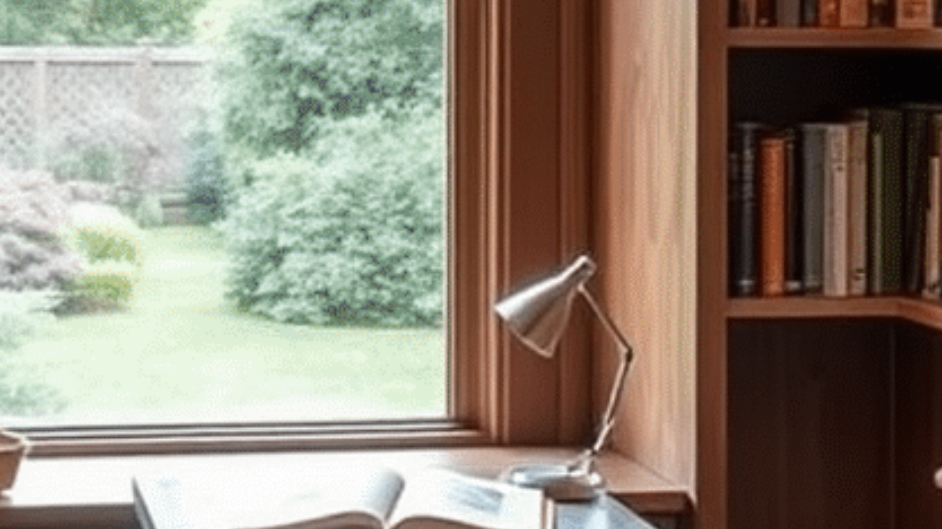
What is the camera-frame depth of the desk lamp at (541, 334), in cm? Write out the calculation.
Opposite edges: (567, 262), (583, 501)
True size across the line of sight: about 29.7 cm
Size in the image = sqrt((583 - 567)^2 + (501 - 262)^2) = 240 px
Focal length: about 2410 px
Distance = focal length * true size / size in the image = 2410 * 29.7 / 240 = 298.2 cm
